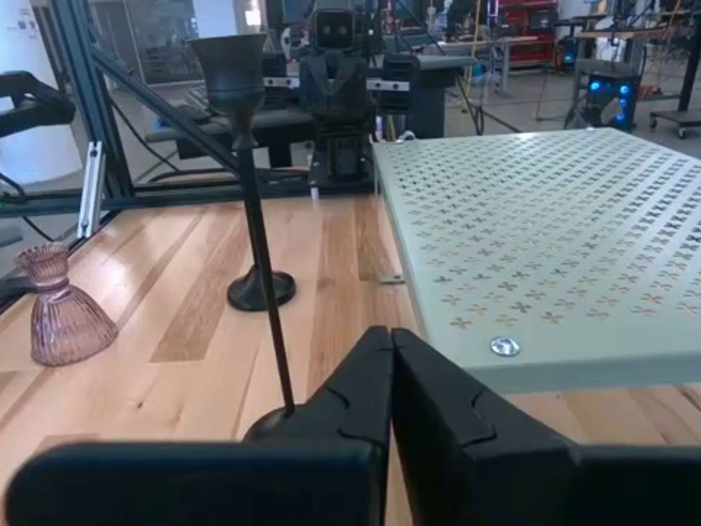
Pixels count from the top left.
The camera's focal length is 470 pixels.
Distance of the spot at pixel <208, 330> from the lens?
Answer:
About 41.8cm.
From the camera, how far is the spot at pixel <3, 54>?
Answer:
About 323.0cm.
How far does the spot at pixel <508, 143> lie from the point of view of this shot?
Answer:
About 38.7cm.
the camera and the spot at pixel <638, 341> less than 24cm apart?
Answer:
Yep.
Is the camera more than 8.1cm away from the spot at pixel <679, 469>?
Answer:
Nope.
